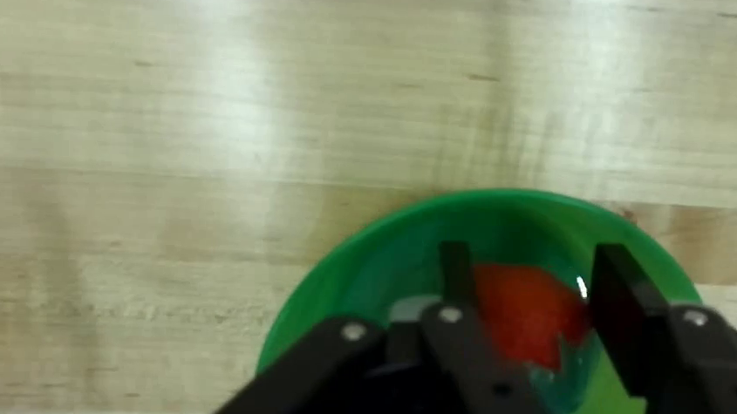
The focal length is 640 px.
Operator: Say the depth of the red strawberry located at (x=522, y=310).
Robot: roughly 15.9 cm
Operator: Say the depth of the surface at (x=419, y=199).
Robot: roughly 19.4 cm
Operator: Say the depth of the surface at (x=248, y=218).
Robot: roughly 19.6 cm
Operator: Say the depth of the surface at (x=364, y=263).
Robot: roughly 19.5 cm
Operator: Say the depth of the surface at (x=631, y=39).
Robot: roughly 18.1 cm
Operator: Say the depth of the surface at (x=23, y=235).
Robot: roughly 19.7 cm
